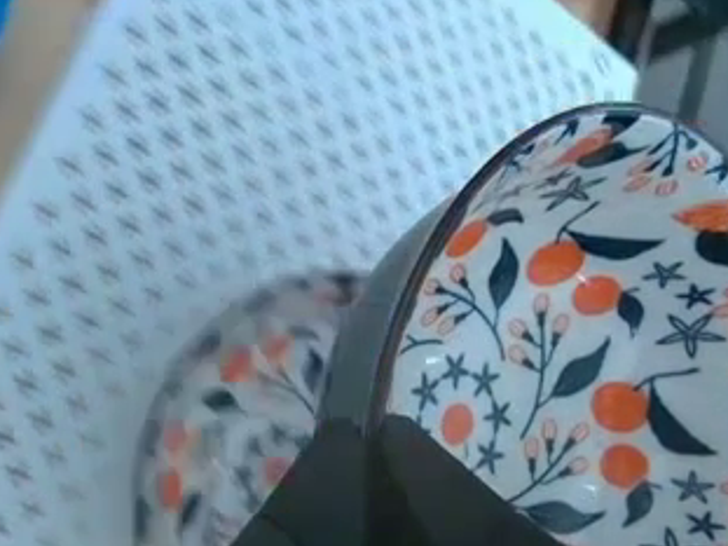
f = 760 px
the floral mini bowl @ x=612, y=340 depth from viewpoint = 18 cm
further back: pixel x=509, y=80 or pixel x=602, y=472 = pixel x=509, y=80
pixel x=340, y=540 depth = 7 cm
